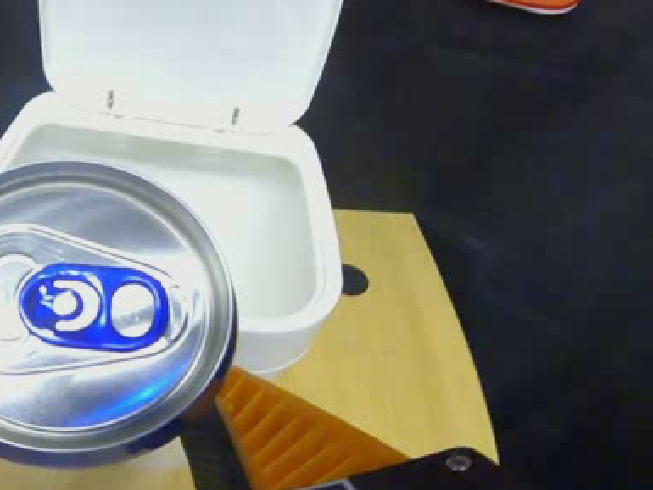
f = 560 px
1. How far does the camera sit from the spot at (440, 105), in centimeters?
61.3
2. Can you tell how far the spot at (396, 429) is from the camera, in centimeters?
58.6
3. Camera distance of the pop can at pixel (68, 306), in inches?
4.0
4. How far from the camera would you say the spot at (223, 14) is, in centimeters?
33.6
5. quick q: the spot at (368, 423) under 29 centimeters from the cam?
no
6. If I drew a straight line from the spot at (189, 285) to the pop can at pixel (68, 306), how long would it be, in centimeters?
2.6
